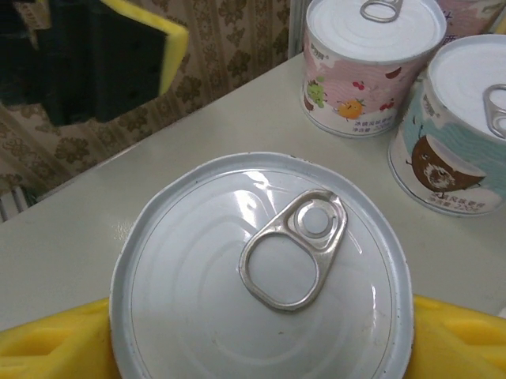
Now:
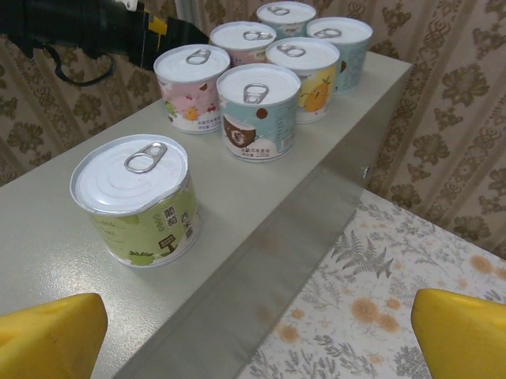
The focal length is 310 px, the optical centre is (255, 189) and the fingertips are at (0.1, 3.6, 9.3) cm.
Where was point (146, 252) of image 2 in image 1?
out of view
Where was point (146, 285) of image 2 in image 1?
out of view
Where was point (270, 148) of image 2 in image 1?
[489, 202]
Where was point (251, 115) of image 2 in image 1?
[497, 158]
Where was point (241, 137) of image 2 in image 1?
[446, 180]
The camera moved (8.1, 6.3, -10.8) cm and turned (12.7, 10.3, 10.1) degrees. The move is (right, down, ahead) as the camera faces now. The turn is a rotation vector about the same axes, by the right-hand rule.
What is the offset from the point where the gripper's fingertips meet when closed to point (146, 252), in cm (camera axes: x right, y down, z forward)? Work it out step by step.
Match in image 1: out of view, so can't triangulate
Estimated depth ≈ 20.8 cm
Right of the camera = (x - centre x) × depth / focal length = (146 - 255) × 20.8 / 310 = -7.3 cm
Down from the camera = (y - centre y) × depth / focal length = (252 - 189) × 20.8 / 310 = 4.2 cm
From the fingertips = (right, down, depth) - fingertips = (-7.3, 4.2, 20.8) - (0.1, 3.6, 9.3) = (-7.4, 0.6, 11.5) cm
Is that point where the fingertips would close? no
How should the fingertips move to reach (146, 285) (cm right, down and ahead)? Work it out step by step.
Match in image 1: out of view, so can't triangulate
Estimated depth ≈ 21.2 cm
Right of the camera = (x - centre x) × depth / focal length = (146 - 255) × 21.2 / 310 = -7.5 cm
Down from the camera = (y - centre y) × depth / focal length = (285 - 189) × 21.2 / 310 = 6.6 cm
From the fingertips = (right, down, depth) - fingertips = (-7.5, 6.6, 21.2) - (0.1, 3.6, 9.3) = (-7.6, 3.0, 11.9) cm
Is that point where the fingertips would close? no
